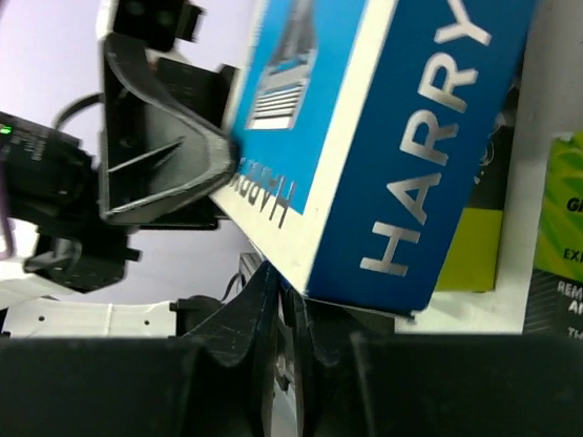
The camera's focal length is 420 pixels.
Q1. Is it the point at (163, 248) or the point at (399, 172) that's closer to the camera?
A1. Looks like the point at (399, 172).

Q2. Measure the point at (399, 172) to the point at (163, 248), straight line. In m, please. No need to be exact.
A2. About 0.80 metres.

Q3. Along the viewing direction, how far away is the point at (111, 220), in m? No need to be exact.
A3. It's 0.20 metres away.

